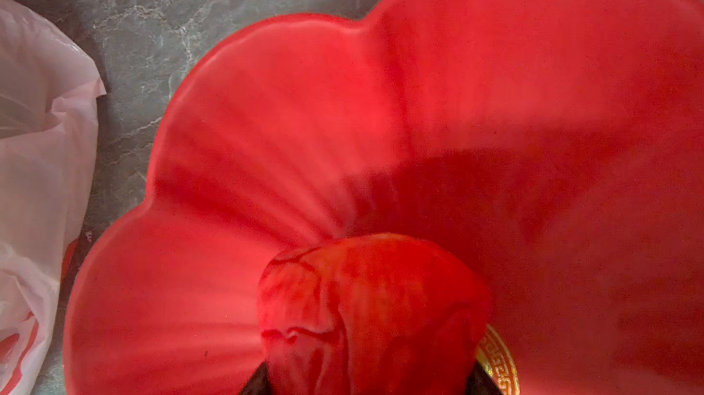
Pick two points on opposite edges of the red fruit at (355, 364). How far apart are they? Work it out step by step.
Physical span ≈ 5.1 cm
Endpoints: (267, 364), (473, 364)
Span in the image = 473 - 267 = 206 px
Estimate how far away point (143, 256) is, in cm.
11.5
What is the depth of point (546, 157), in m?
0.107
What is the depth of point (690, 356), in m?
0.100
